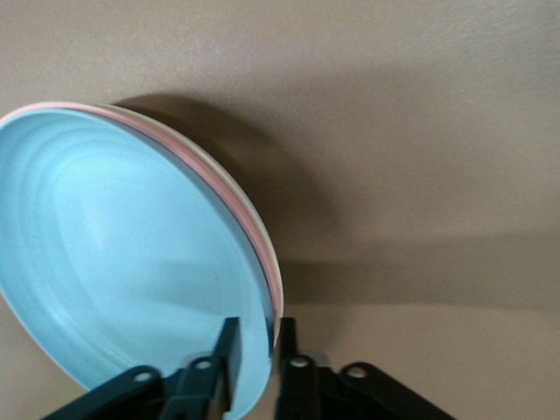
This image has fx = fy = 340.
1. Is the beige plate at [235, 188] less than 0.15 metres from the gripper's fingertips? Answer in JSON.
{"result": true}
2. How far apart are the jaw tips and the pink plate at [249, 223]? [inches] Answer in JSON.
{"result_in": 2.3}
